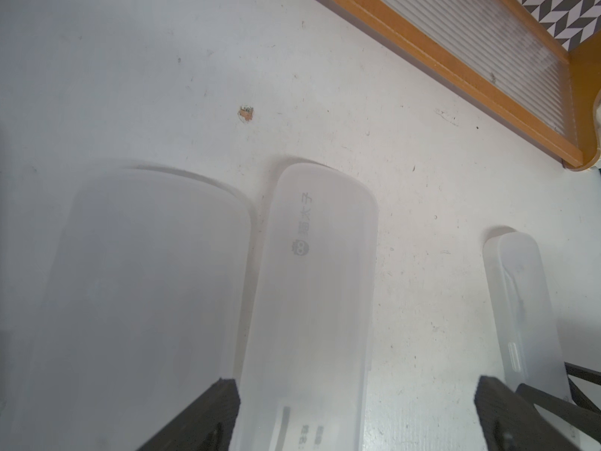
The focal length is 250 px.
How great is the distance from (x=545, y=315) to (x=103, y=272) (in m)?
0.372

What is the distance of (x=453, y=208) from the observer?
0.233 m

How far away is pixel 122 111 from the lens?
6.53 inches

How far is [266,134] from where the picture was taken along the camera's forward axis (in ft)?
0.623

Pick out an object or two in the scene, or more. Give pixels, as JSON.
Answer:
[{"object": "logo-printed clear case", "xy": [314, 293]}]

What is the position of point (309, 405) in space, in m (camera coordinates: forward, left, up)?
(0.154, -0.006, -0.106)

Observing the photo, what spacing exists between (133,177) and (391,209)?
0.581ft

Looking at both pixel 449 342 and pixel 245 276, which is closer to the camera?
pixel 245 276

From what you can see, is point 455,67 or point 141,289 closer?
point 141,289

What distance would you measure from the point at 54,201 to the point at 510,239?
35.4 centimetres

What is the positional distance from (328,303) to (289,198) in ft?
0.238

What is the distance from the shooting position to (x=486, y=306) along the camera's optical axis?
219 mm

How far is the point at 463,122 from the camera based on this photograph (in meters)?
0.265

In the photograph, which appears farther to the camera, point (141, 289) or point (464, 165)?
point (464, 165)

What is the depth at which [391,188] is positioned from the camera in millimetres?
214

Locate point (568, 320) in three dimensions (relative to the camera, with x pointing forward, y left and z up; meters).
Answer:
(0.255, -0.332, -0.109)

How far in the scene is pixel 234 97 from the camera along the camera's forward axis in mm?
189

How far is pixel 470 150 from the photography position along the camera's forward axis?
259 millimetres
